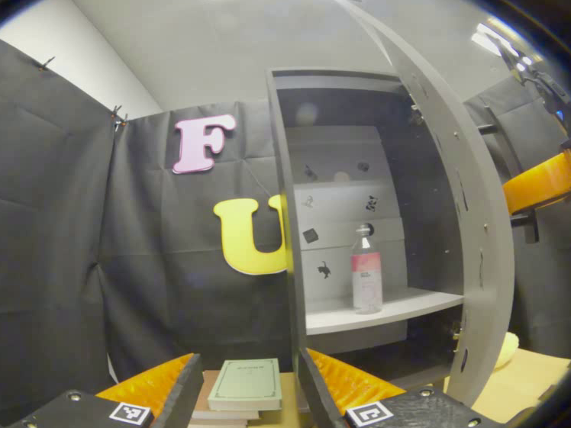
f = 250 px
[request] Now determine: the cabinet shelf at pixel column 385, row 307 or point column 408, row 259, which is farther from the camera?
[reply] point column 408, row 259
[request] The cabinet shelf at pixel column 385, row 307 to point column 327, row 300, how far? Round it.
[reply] approx. 0.20 m
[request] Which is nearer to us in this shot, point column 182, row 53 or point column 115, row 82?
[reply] point column 115, row 82
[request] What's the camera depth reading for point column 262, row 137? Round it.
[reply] approx. 1.08 m
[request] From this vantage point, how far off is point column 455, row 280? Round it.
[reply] approx. 0.45 m
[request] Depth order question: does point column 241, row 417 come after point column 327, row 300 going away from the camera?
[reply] no
